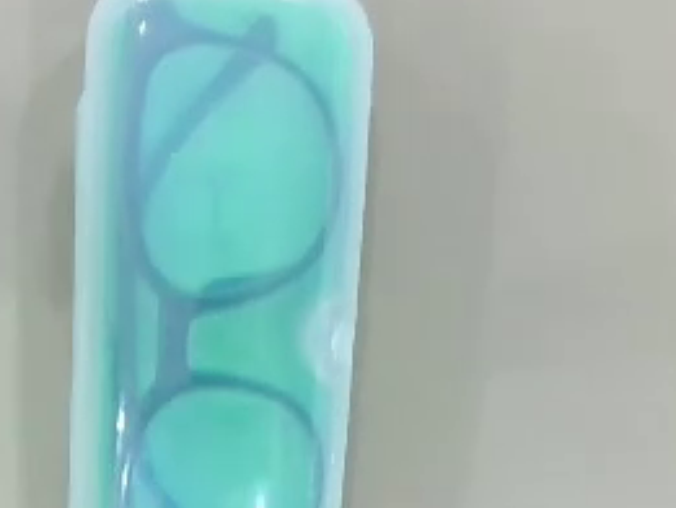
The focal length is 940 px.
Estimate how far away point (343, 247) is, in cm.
20.3
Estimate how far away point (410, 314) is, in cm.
22.2
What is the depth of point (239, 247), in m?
0.196
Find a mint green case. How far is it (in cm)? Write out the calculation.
Position in the image: (213, 322)
Opposite edges: (71, 314), (355, 330)
Size in pixels = sqrt((355 - 71)**2 + (330 - 314)**2) = 284 px
True size ~ 6.5 cm
Depth = focal length * true size / size in pixels = 940 * 6.5 / 284 = 21.5 cm
